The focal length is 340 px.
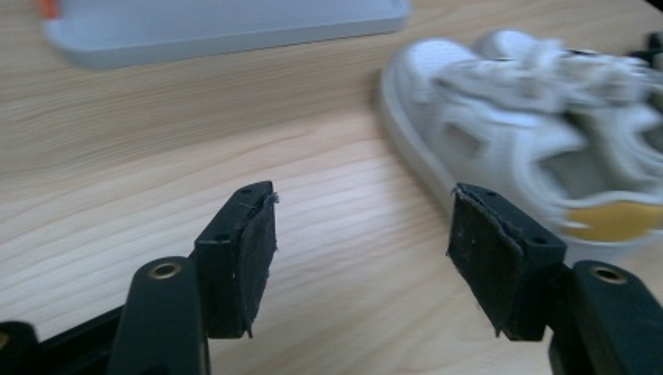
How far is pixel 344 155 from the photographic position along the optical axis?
7.60 inches

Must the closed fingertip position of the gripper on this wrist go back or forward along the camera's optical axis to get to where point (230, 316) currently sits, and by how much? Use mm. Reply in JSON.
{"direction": "back", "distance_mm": 42}

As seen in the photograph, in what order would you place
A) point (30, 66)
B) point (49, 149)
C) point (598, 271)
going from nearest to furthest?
point (598, 271) < point (49, 149) < point (30, 66)

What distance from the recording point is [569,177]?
166 mm

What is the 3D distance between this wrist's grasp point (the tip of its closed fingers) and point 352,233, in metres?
0.056

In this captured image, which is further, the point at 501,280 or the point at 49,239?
the point at 49,239

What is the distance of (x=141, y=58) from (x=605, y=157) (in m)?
0.246

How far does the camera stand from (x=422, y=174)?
0.184m

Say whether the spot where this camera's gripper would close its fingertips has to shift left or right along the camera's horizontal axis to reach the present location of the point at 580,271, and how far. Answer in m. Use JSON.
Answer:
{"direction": "right", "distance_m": 0.038}

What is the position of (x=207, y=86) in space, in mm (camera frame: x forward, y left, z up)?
(201, 74, 60)

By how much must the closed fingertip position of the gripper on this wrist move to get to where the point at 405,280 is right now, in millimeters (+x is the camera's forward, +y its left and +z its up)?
(47, -25, -36)

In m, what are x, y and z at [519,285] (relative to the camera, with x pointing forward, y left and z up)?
(0.070, -0.039, -0.020)

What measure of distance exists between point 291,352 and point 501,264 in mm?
94

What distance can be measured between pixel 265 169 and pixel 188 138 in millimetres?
44

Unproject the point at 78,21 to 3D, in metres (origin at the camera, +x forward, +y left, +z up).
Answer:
(0.198, 0.149, 0.098)

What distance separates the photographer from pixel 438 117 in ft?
0.548

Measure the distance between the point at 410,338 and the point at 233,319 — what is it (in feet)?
0.328

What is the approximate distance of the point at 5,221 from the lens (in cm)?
14.2

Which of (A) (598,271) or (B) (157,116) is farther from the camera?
(B) (157,116)

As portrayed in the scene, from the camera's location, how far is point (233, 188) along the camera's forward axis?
0.169 meters

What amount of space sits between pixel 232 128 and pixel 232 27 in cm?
7.8

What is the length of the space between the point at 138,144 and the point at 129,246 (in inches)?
2.18

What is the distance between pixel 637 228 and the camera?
128 mm

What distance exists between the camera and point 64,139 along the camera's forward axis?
0.545 ft

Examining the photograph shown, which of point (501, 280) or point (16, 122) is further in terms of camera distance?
point (16, 122)

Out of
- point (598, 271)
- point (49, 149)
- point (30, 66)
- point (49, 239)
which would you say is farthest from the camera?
point (30, 66)

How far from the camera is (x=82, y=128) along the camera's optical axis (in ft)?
0.562
